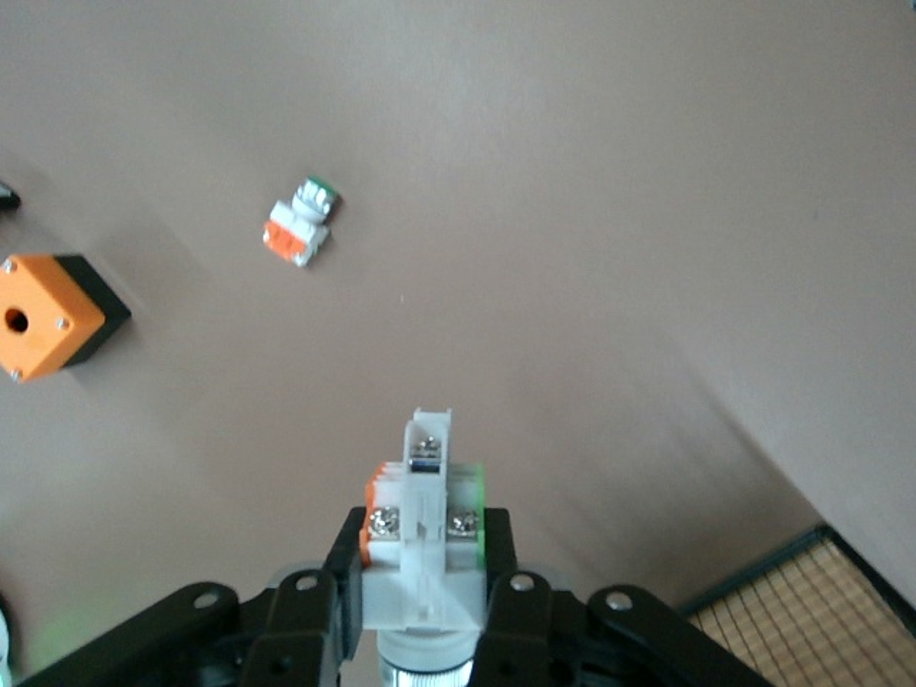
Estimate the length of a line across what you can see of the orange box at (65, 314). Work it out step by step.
Real size ≈ 9.6 cm
Edge pixels: (65, 255), (65, 368)
Apparent size = 368 - 255 = 113 px
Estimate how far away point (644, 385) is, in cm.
43.9
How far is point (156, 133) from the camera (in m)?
0.448
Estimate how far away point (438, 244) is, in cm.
43.7
